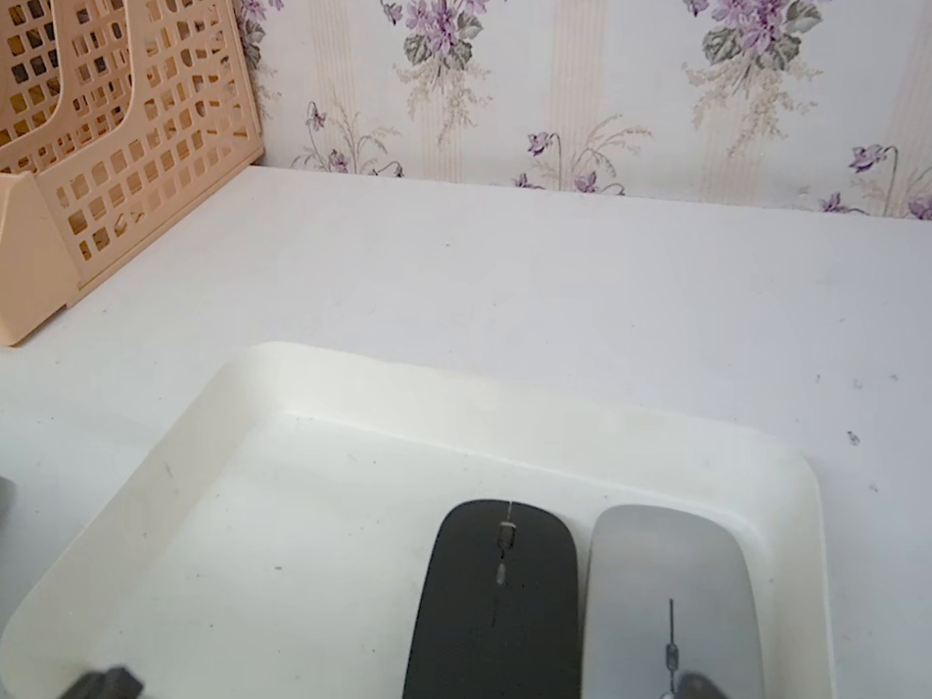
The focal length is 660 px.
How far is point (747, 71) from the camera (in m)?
0.479
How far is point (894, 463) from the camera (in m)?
0.298
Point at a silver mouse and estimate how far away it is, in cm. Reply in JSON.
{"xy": [669, 579], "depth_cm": 25.1}
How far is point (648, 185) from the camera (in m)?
0.551
